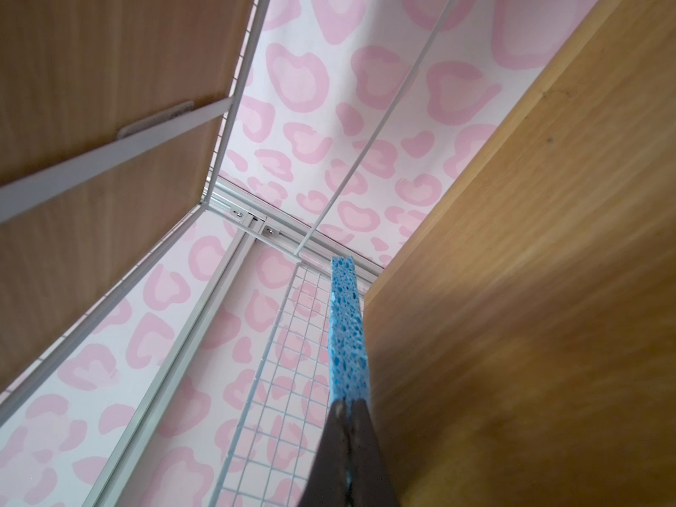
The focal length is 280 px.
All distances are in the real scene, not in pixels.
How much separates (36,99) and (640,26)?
205 mm

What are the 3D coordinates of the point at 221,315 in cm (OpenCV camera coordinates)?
(-18.3, 9.2, 45.2)

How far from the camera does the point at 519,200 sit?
0.13 metres

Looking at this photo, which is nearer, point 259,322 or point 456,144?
point 456,144

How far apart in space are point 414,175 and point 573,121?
0.790ft

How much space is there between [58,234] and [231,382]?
38.3cm

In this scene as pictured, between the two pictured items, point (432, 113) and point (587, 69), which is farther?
point (432, 113)

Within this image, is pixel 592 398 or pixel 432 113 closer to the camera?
pixel 592 398

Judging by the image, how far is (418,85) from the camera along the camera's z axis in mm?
273

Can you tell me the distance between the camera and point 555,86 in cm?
14.1

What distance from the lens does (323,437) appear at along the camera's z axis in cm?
7.6

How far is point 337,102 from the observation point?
0.32 metres

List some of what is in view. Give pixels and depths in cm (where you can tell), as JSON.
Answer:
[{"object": "board", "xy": [579, 263], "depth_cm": 9.2}, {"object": "light blue sponge", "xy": [347, 328]}]

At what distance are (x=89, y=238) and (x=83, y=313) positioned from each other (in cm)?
5.0

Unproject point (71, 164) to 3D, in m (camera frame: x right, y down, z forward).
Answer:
(-0.081, -0.025, 0.089)

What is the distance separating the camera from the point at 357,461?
0.07 m

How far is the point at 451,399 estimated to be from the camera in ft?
0.39

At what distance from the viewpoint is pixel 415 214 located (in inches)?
16.24
